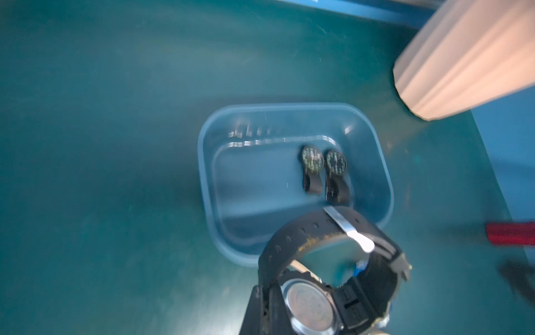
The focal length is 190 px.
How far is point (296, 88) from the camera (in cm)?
32.2
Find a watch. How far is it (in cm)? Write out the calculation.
Location: (311, 154)
Edge pixels: (311, 145), (311, 193)
Span in pixels = 193 − 145 = 48 px
True span ≈ 7.1 cm
Depth = focal length × true span ÷ span in pixels = 190 × 7.1 ÷ 48 = 28.1 cm
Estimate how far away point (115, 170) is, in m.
0.224
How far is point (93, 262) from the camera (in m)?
0.200
